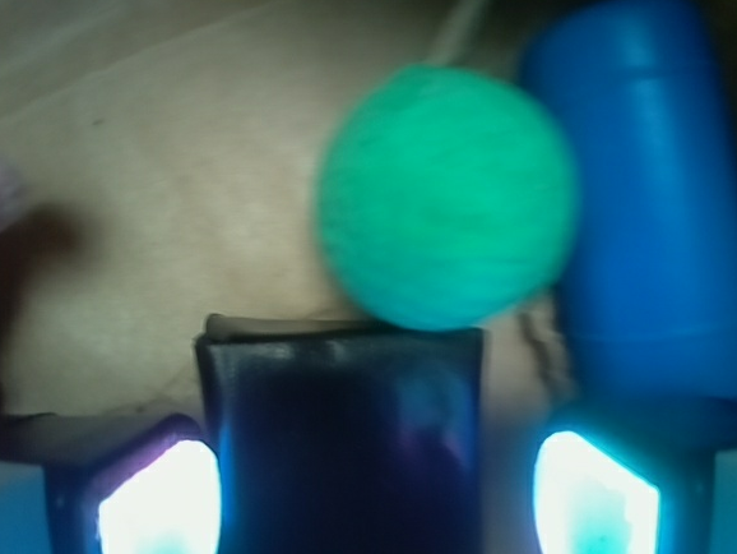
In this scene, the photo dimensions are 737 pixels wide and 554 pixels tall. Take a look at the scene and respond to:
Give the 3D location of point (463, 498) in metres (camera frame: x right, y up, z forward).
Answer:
(0.016, -0.038, 0.069)

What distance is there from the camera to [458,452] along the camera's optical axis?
6.9cm

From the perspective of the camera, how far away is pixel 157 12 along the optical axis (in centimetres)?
8.4

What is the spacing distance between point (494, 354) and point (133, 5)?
0.106 meters

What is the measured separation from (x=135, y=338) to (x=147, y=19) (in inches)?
2.58

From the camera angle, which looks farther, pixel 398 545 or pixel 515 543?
pixel 515 543

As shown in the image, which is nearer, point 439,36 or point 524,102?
point 524,102

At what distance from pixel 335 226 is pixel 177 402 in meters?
0.049

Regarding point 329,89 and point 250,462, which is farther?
point 329,89

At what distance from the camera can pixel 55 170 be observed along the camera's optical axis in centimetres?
8.0

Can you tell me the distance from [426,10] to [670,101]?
5.5 centimetres

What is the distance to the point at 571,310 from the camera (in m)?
0.080

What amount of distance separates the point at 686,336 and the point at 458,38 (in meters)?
0.074

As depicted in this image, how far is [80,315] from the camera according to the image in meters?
0.079

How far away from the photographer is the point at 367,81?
91mm

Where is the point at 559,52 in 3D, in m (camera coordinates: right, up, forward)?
(0.033, 0.039, 0.071)

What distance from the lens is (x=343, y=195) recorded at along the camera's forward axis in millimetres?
63

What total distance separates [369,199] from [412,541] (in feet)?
0.185

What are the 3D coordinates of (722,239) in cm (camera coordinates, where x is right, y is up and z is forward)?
(6.0, 0.7, 6.7)

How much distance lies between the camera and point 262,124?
87 mm

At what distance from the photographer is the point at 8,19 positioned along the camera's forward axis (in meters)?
0.075
